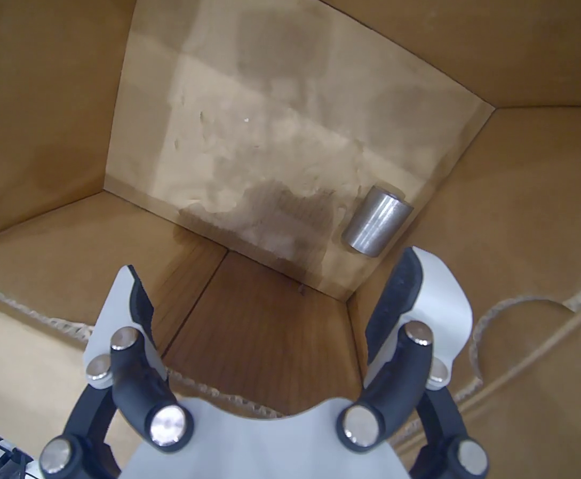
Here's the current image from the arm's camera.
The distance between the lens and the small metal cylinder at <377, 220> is 8.9 inches.
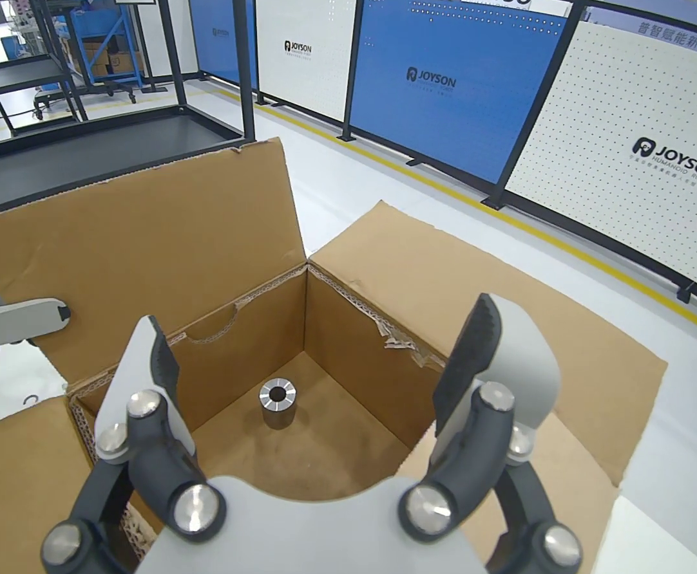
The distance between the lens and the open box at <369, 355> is 12.9 inches.
